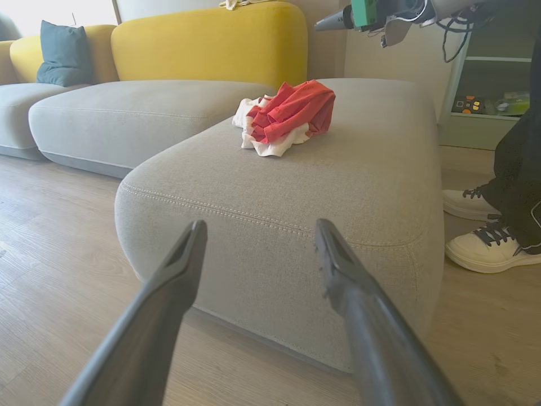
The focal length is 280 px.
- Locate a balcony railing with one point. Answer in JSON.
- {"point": null}
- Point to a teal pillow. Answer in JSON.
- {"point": [65, 53]}
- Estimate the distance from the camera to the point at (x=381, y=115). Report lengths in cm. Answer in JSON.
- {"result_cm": 63.2}
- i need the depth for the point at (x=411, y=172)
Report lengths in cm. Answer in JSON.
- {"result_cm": 42.6}
